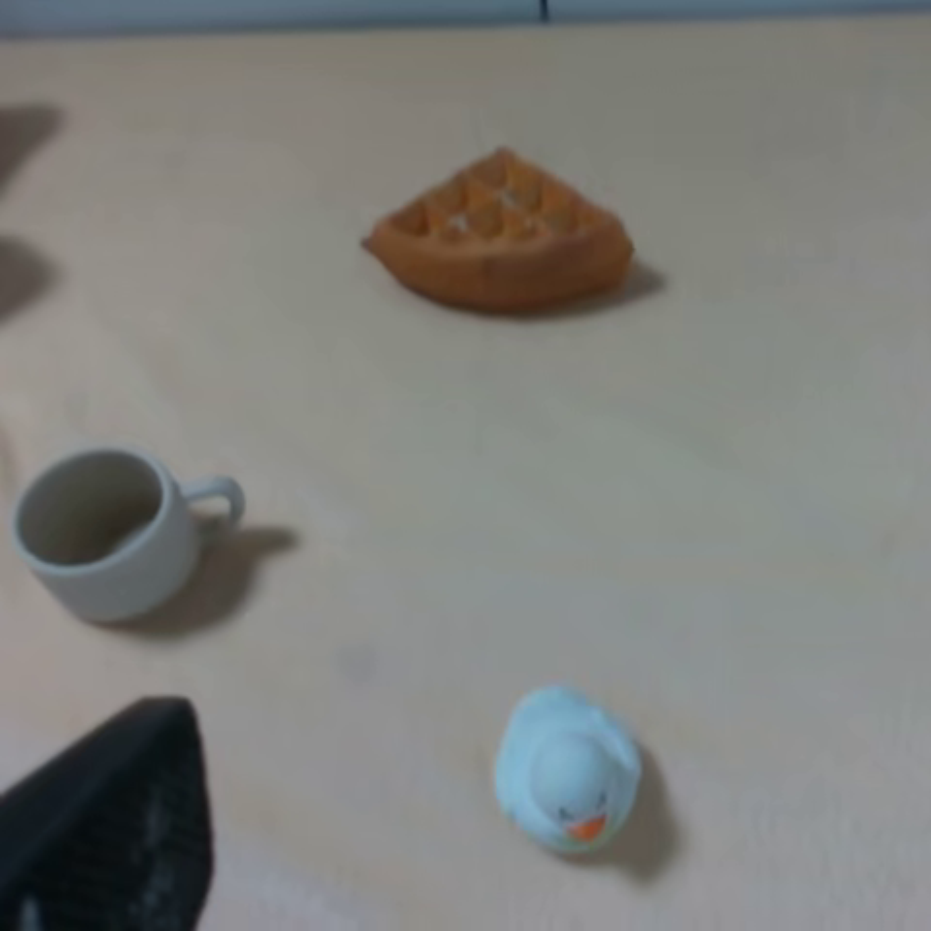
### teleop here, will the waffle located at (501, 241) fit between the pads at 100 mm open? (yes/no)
yes

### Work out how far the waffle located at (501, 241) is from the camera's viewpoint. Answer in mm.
489

